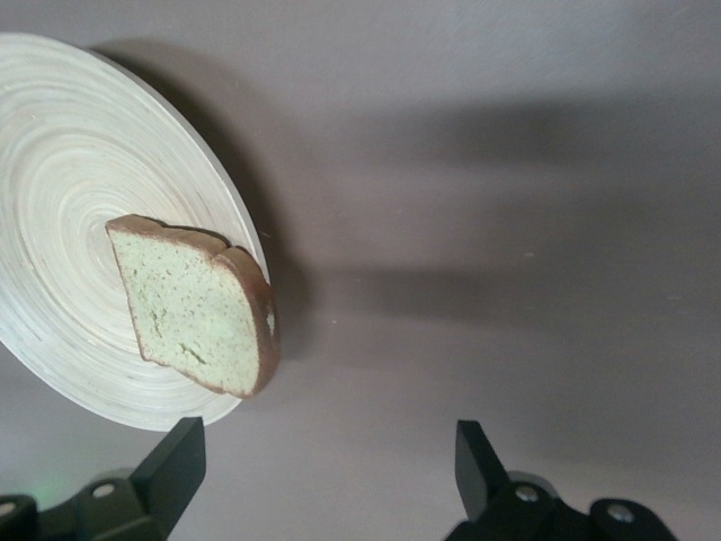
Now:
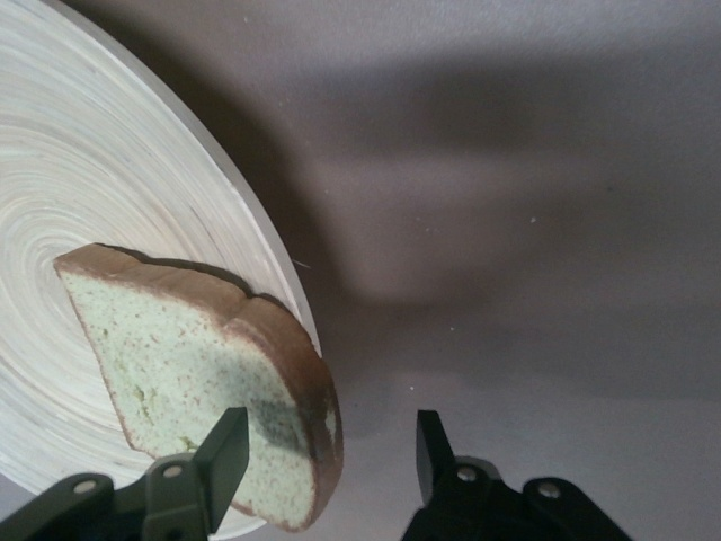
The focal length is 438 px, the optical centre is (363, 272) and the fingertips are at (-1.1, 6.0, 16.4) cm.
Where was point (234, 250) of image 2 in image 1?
[221, 219]
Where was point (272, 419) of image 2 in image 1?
[236, 318]
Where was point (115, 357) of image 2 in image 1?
[140, 289]
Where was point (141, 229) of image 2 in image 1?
[164, 205]
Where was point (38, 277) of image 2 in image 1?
[88, 237]
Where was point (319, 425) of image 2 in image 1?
[263, 320]
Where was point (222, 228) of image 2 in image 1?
[215, 205]
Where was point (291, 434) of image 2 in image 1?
[246, 326]
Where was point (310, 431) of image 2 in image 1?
[257, 322]
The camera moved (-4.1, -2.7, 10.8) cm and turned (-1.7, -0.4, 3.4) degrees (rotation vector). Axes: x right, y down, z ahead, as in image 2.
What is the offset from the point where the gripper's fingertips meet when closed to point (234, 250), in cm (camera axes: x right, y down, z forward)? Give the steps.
Match in image 1: (221, 219)
Lens distortion: small
Without the rotation = (221, 219) rotated by (1.7, 0.4, -3.4) degrees = (221, 214)
Parallax in y = 214 - 250 = -36 px
Pixels from centre = 214 - 272 = -58 px
Depth = (focal length × move down - pixels from centre × move ahead) / parallax = (438 × (-2.7) - (-58) × 10.8) / (-36) = (-1182.6 - (-626.4)) / (-36) = -556.2 / (-36) = 15.5 cm
Right of the camera = (x - centre x) × depth / focal length = (234 - 363) × 15.5 / 438 = -4.6 cm
Down from the camera = (y - centre y) × depth / focal length = (250 - 272) × 15.5 / 438 = -0.8 cm
From the fingertips = (right, down, depth) - fingertips = (-4.6, -0.8, 15.5) - (-1.1, 6.0, 16.4) = (-3.5, -6.8, -0.9) cm
Between the fingers? no
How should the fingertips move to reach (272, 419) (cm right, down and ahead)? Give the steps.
Match in image 1: (236, 318)
Lens distortion: small
Without the rotation = (236, 318) rotated by (1.7, 0.4, -3.4) degrees = (242, 312)
Parallax in y = 312 - 419 = -107 px
Pixels from centre = 312 - 272 = 40 px
Depth = (focal length × move down - pixels from centre × move ahead) / parallax = (438 × (-2.7) - 40 × 10.8) / (-107) = (-1182.6 - 432) / (-107) = -1614.6 / (-107) = 15.1 cm
Right of the camera = (x - centre x) × depth / focal length = (272 - 363) × 15.1 / 438 = -3.1 cm
Down from the camera = (y - centre y) × depth / focal length = (419 - 272) × 15.1 / 438 = 5.1 cm
From the fingertips = (right, down, depth) - fingertips = (-3.1, 5.1, 15.1) - (-1.1, 6.0, 16.4) = (-2.0, -0.9, -1.3) cm
Between the fingers? maybe
